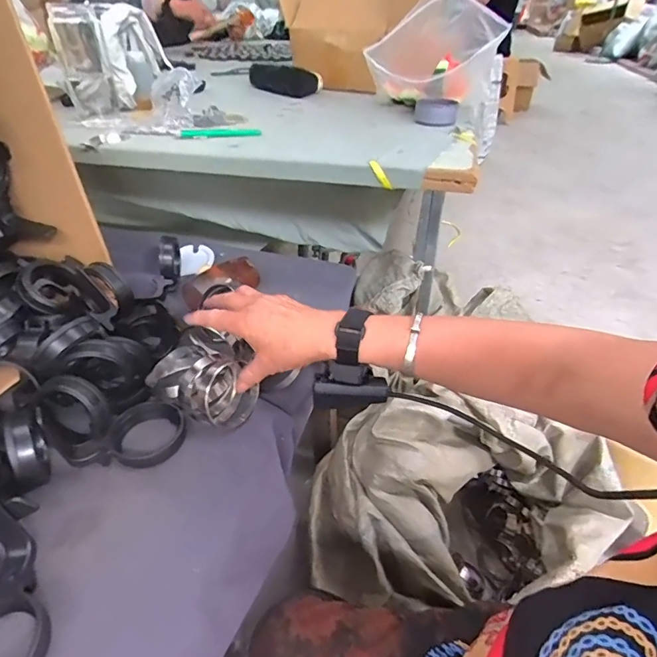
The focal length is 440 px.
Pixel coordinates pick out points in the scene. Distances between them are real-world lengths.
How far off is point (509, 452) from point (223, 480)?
1.543 ft

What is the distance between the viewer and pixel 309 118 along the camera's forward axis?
2.596ft

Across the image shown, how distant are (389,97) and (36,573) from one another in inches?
33.03

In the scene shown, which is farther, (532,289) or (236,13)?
(236,13)

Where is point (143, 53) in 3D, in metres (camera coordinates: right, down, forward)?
(-0.319, -0.474, 0.758)

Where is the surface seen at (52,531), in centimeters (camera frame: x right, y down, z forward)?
(-23.0, 17.0, 36.7)

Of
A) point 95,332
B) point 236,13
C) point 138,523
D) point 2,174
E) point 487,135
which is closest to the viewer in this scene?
point 138,523

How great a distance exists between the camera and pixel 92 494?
1.287 ft

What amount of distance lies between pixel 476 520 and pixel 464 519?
0.02m

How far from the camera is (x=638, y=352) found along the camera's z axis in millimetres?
319

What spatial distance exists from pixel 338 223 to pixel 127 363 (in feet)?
1.39

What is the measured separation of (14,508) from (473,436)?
610 mm

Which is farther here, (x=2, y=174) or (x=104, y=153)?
(x=104, y=153)

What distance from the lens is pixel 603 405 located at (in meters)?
0.33

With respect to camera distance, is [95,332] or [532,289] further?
[532,289]

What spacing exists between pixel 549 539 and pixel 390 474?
0.27 metres

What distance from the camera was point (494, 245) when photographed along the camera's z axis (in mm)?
1643

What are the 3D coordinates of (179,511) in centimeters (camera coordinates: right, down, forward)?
(-13.0, 16.0, 38.3)

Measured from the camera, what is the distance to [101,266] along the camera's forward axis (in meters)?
0.50

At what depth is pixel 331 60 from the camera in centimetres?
90.1

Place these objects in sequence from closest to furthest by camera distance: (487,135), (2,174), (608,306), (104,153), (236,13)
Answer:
1. (2,174)
2. (104,153)
3. (608,306)
4. (236,13)
5. (487,135)

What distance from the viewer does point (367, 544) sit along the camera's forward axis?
58.6cm

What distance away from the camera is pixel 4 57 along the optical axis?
0.45 m
